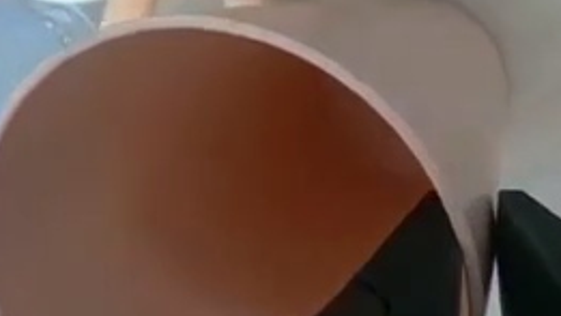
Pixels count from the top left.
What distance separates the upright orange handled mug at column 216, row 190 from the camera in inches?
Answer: about 6.6 inches
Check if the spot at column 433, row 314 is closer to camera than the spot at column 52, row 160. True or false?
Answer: true
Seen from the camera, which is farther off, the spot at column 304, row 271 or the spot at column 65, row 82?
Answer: the spot at column 304, row 271
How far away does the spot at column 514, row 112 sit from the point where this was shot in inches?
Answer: about 7.9 inches
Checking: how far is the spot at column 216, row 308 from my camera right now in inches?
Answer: about 5.9 inches
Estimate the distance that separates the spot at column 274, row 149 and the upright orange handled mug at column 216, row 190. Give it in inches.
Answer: about 0.9 inches
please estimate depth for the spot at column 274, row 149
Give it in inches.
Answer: about 7.2 inches
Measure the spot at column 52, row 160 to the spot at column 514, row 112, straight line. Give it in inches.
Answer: about 5.2 inches
